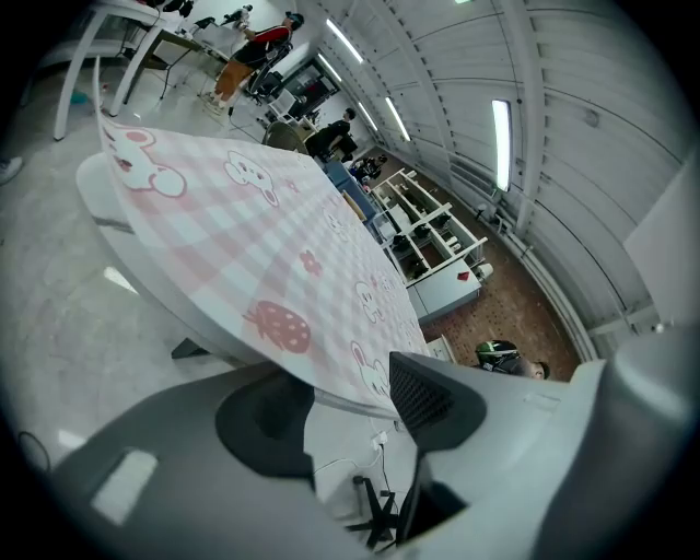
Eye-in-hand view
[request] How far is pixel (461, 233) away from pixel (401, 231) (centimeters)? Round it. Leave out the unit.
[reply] 103
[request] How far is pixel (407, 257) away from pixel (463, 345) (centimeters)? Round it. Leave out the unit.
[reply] 191
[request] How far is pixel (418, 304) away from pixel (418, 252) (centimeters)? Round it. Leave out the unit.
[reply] 89
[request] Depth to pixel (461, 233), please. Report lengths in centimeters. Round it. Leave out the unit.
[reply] 242
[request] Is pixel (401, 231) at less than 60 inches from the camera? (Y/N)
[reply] N
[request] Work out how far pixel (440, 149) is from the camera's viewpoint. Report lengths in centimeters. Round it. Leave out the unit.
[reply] 277
